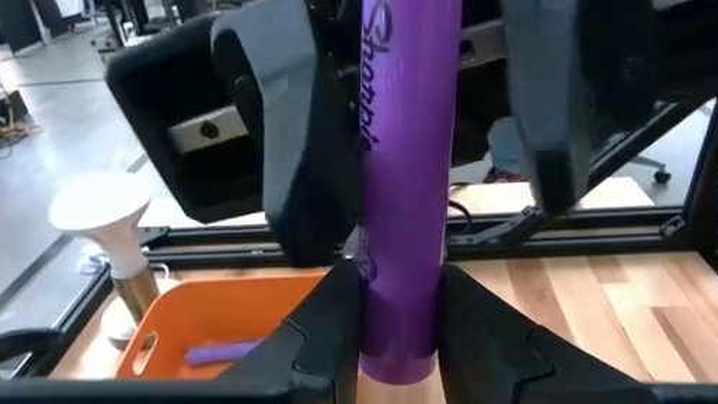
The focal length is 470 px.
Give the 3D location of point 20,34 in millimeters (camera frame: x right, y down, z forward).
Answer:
(-3804, -1891, 5263)

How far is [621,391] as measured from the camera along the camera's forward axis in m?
0.04

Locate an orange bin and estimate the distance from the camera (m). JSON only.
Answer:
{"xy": [227, 326], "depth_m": 0.484}

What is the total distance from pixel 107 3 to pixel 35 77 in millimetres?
1142

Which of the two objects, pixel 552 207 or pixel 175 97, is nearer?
pixel 552 207

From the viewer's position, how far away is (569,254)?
0.57m

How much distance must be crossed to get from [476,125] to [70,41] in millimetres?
7082

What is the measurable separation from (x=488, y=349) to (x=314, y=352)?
2.8 centimetres

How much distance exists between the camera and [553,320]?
0.49 metres

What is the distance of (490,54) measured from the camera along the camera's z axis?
128mm

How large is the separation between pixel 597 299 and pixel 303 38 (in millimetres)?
504

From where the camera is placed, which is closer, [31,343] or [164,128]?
[164,128]

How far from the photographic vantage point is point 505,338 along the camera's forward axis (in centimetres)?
7.0

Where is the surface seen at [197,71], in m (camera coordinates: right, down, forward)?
(-0.051, -0.041, 0.149)

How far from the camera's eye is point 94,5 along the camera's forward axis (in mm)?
5666

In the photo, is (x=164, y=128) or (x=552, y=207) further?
(x=164, y=128)

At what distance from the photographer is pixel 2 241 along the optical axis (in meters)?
2.47

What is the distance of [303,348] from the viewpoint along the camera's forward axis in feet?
0.21
